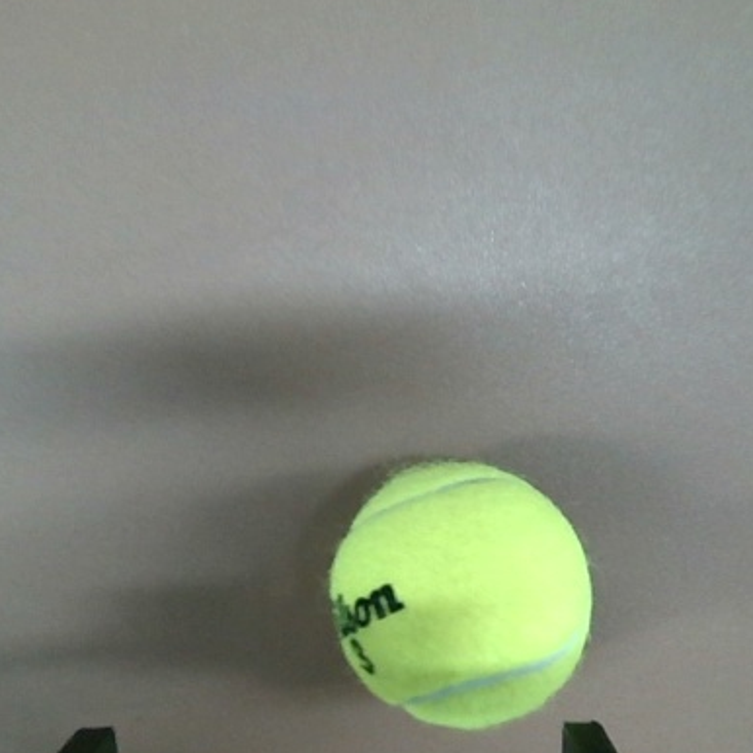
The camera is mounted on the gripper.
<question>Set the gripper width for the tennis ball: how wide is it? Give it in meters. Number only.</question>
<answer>0.065</answer>
